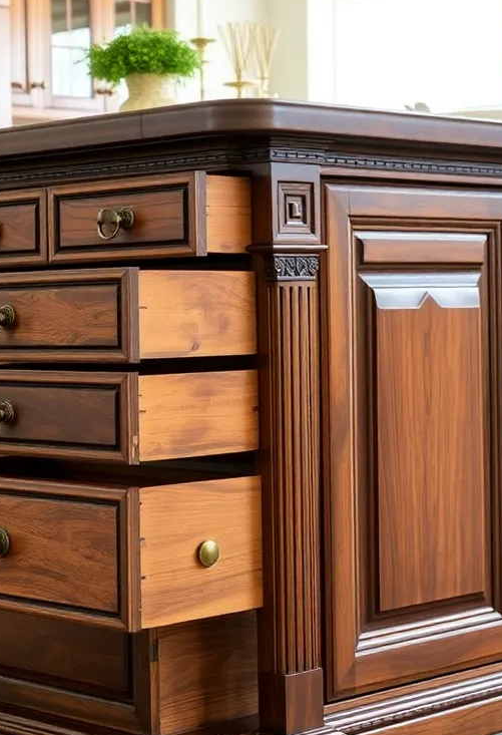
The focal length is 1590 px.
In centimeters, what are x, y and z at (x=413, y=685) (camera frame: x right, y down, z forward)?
(20, 40, 199)

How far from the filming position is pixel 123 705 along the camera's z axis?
1.86 meters

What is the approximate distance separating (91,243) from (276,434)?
323 millimetres

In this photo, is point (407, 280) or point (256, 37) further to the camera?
point (256, 37)

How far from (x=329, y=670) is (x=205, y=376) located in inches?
15.3

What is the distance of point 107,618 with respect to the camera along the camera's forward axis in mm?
1718

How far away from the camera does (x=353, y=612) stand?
1908mm

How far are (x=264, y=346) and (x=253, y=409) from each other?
0.07 m

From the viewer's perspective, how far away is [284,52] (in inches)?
259

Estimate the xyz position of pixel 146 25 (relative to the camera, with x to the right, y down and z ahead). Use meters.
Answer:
(-0.41, -1.34, 6.22)

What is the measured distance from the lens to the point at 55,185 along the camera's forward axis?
196cm

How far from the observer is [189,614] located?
5.72ft

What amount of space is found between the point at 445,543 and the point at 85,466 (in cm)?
48

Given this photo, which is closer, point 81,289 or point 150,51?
point 81,289

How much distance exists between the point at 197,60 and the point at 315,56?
152 inches

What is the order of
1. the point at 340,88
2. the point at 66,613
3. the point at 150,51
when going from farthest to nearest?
the point at 340,88, the point at 150,51, the point at 66,613

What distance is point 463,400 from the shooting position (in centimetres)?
208

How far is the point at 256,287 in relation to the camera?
1816 millimetres

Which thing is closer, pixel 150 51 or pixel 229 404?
pixel 229 404

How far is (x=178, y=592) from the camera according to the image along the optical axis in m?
1.73

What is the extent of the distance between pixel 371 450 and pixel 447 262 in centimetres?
28

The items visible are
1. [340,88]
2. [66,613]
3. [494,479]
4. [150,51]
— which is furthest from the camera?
[340,88]

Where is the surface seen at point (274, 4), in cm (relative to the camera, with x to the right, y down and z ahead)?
(10, -151, 662)
